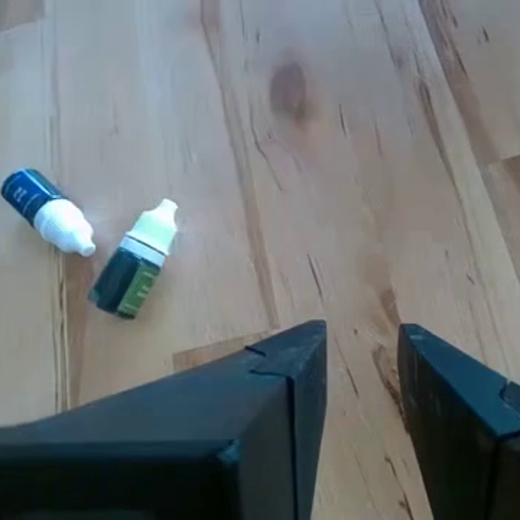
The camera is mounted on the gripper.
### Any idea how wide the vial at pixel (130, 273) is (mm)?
Close to 17 mm.

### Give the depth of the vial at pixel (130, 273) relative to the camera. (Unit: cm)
Roughly 17.6 cm.

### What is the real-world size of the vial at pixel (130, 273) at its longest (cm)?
5.3 cm or so.

